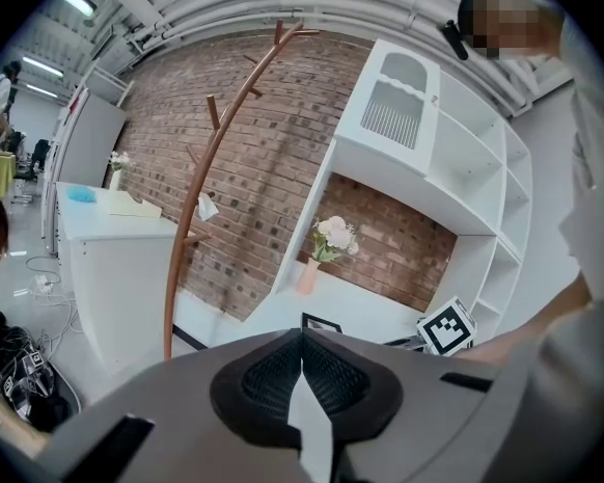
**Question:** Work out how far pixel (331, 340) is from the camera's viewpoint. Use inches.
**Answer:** Seen from the camera, pixel (331, 340) lies at a depth of 3 in.

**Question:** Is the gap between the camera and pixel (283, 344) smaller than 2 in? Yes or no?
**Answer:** no

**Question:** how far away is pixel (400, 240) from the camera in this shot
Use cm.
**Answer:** The range from the camera to pixel (400, 240) is 71 cm.

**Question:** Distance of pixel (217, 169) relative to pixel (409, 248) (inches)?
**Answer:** Between pixel (409, 248) and pixel (217, 169), the distance is 44 in.

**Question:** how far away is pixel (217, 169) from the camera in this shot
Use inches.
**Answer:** The estimated depth of pixel (217, 169) from the camera is 31 in.

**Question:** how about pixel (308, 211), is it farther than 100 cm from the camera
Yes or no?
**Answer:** no

